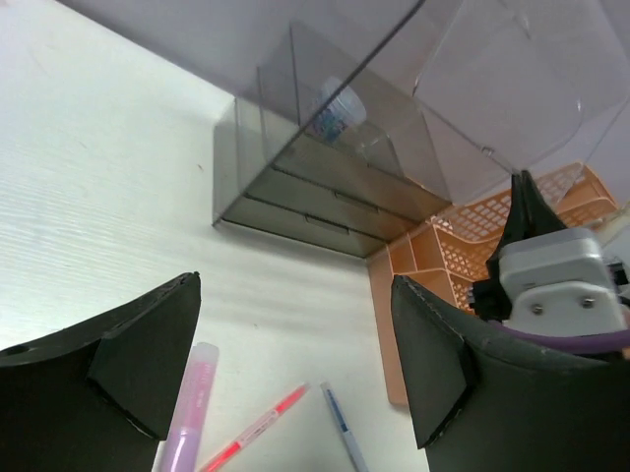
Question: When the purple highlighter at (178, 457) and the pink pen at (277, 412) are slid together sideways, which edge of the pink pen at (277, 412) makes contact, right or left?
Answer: left

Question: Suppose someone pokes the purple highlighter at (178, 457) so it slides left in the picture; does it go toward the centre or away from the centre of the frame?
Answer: away from the centre

